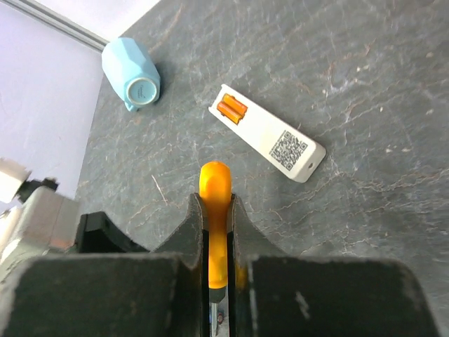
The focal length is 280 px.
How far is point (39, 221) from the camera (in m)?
0.132
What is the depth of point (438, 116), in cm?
17.6
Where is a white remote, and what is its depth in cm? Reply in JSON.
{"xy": [284, 147], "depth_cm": 23.1}
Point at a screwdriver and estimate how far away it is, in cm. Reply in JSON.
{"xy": [215, 173], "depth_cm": 12.7}
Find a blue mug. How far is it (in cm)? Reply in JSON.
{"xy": [131, 73], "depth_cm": 40.5}
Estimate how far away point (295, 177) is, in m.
0.220
